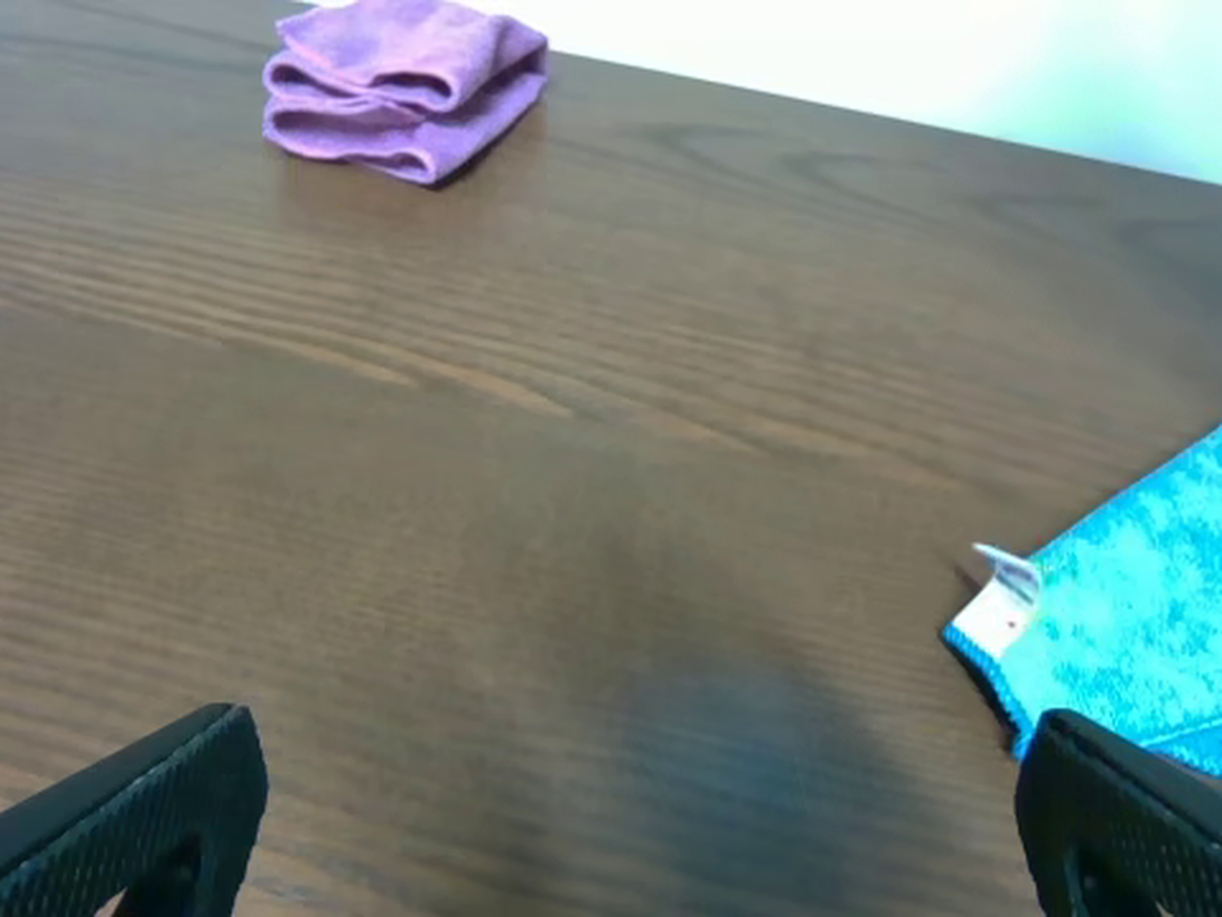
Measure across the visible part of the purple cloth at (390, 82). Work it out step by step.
Real size: about 12.5 cm
Endpoints: (278, 56), (519, 112)
Apparent size = sqrt((519 - 278)^2 + (112 - 56)^2) = 247 px
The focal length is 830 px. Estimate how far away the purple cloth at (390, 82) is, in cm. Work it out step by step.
Depth = focal length * real size / apparent size = 830 * 12.5 / 247 = 42.0 cm
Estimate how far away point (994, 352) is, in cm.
39.3
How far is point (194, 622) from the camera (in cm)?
24.2
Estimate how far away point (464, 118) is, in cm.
42.9
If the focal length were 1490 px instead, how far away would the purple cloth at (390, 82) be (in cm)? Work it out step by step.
Depth = focal length * real size / apparent size = 1490 * 12.5 / 247 = 75.4 cm
